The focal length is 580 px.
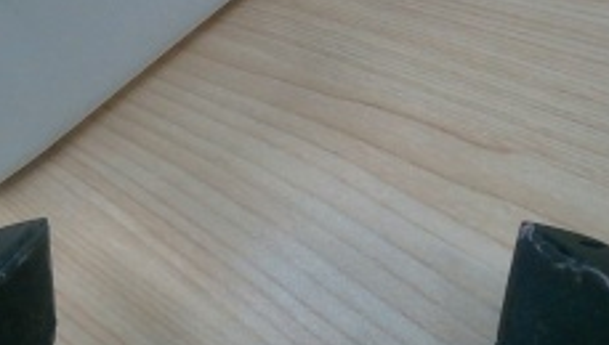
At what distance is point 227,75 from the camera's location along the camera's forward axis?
19.2 centimetres

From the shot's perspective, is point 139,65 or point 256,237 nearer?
point 256,237

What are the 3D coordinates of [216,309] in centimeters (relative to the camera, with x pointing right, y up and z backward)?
(-2.1, -3.2, -13.2)

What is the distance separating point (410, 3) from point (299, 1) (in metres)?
0.039

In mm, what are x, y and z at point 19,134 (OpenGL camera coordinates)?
(-79, 11, -153)

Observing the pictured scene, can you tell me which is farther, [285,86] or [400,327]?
[285,86]

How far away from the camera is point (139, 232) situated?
0.487 feet

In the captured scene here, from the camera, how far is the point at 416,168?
160mm

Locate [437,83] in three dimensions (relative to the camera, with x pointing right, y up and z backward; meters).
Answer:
(0.039, 0.026, -0.183)

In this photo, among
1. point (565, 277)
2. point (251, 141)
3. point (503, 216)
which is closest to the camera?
point (565, 277)

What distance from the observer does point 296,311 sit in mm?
131

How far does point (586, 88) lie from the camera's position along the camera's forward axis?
0.178 m

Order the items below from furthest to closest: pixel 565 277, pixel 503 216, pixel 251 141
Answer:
1. pixel 251 141
2. pixel 503 216
3. pixel 565 277

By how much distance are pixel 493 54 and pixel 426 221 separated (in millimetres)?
71

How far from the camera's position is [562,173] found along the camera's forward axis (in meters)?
0.156

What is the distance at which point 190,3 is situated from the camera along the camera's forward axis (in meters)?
0.194

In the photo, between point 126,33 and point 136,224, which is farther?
point 126,33

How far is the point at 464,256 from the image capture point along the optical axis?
140mm

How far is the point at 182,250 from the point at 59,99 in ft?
0.193

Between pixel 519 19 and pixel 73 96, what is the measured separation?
0.470 ft

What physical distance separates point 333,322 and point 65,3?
0.107 meters

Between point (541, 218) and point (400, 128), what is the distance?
0.147 feet

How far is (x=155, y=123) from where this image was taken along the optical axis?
0.584 feet
